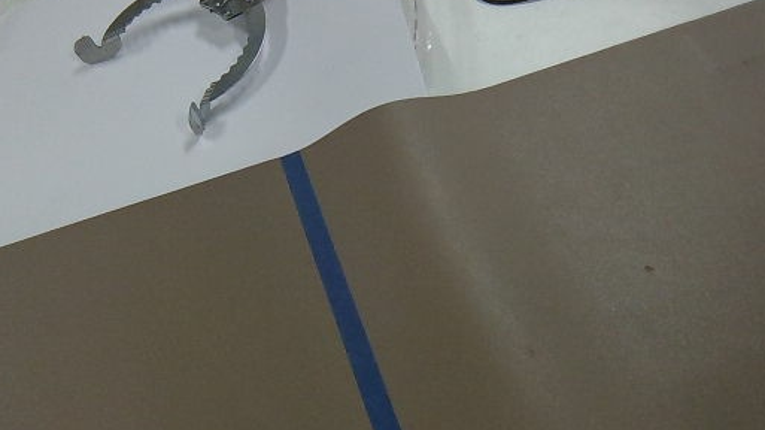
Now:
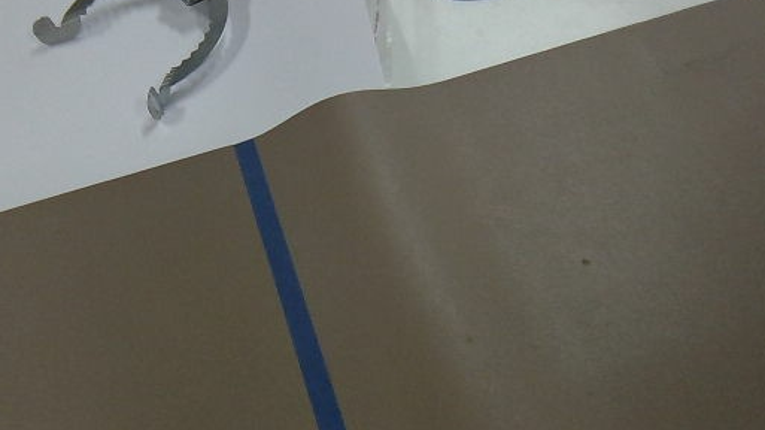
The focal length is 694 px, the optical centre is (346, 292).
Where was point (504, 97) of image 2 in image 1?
[556, 101]
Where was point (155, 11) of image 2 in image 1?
[193, 26]
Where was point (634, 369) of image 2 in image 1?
[706, 379]
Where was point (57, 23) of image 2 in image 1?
[98, 42]
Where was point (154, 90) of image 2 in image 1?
[195, 105]
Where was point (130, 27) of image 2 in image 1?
[169, 44]
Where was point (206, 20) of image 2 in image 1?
[244, 34]
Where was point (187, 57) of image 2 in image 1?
[226, 71]
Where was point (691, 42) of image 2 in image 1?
[748, 39]
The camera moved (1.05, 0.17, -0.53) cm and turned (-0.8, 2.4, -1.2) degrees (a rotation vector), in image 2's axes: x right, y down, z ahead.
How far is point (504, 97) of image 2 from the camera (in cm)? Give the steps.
Same point in image 1: (556, 101)
Lens distortion: small
Without the rotation = (556, 101) rotated by (0.8, -2.4, 1.2) degrees = (529, 97)
Shift in x = 529 - 504 = 25 px
Pixels from centre = 529 - 346 = 183 px
Depth = (focal length * move right - pixels from centre * move ahead) / shift = (694 * 1.05 - 183 * (-0.53)) / 25 = (728.7 - (-96.99)) / 25 = 825.69 / 25 = 33.0 cm
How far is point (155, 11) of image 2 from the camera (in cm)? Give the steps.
Same point in image 1: (193, 26)
Lens distortion: small
Without the rotation = (193, 26) rotated by (0.8, -2.4, 1.2) degrees = (167, 9)
Shift in x = 167 - 155 = 12 px
Pixels from centre = 167 - 346 = -179 px
Depth = (focal length * move right - pixels from centre * move ahead) / shift = (694 * 1.05 - (-179) * (-0.53)) / 12 = (728.7 - 94.87) / 12 = 633.83 / 12 = 52.8 cm
